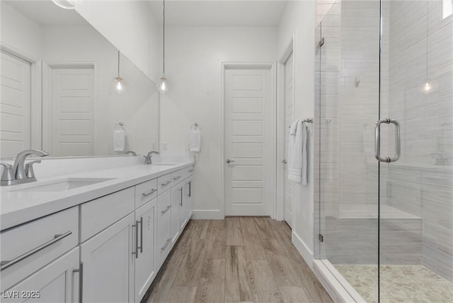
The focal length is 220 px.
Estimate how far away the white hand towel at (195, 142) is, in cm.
316.0
